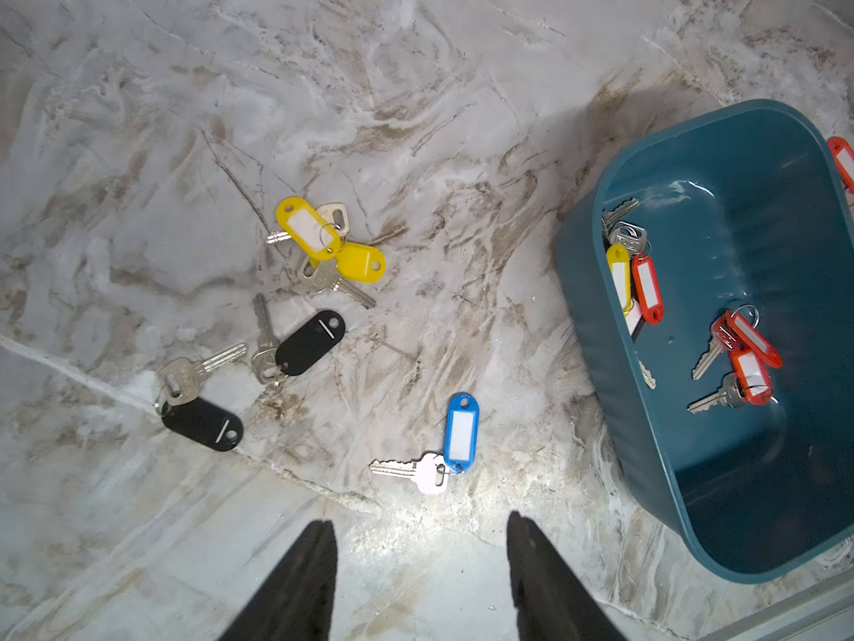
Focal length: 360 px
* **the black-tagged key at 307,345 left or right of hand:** left
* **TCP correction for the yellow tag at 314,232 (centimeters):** 6.8 to the left, 3.9 up
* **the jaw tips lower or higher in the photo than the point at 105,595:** higher
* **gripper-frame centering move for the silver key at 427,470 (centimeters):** 0.2 to the right, 9.8 down
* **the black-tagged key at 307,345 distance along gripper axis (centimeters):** 13.7
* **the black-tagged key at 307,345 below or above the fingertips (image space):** above
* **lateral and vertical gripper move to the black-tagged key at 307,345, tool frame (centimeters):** 7.4 to the left, 2.1 down
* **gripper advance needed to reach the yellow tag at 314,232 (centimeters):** 16.4
